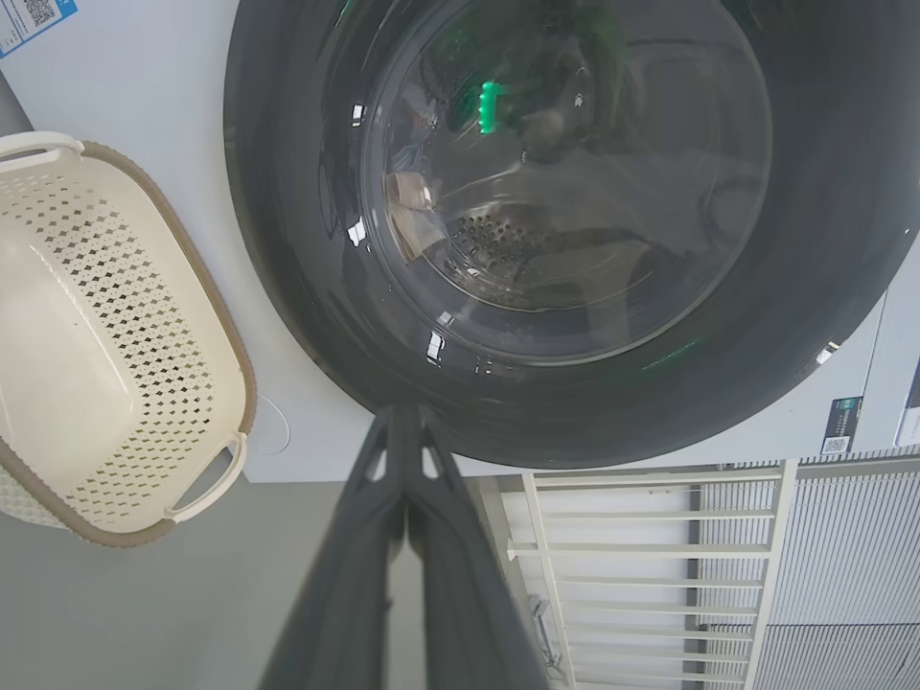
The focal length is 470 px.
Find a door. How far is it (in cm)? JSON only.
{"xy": [283, 241], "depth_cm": 37.4}
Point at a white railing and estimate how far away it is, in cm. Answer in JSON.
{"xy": [648, 555], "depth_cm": 157.1}
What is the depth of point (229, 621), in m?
0.563
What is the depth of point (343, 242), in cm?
37.9
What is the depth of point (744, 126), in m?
0.302
